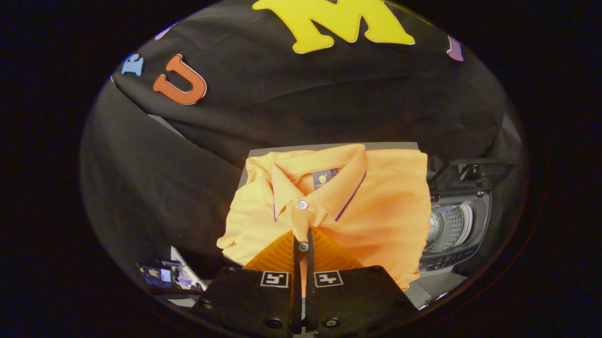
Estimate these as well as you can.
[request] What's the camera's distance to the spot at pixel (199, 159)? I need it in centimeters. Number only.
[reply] 86.7
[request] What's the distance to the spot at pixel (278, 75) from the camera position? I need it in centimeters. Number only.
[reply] 44.0
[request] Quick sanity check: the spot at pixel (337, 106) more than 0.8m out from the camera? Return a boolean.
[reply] False
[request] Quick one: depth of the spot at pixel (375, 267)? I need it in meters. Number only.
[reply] 0.067
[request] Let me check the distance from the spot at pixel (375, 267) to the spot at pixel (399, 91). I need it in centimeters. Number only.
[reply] 67.7
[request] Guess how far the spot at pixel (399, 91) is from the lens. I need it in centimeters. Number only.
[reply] 44.5
